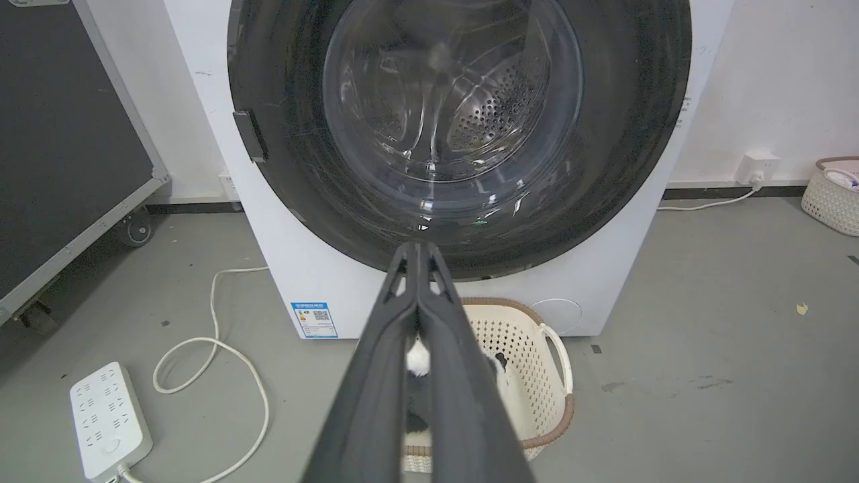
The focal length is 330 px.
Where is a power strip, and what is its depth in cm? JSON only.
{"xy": [108, 419], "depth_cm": 56.0}
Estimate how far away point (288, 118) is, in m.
0.385
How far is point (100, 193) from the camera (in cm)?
86.6
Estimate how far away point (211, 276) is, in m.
0.902
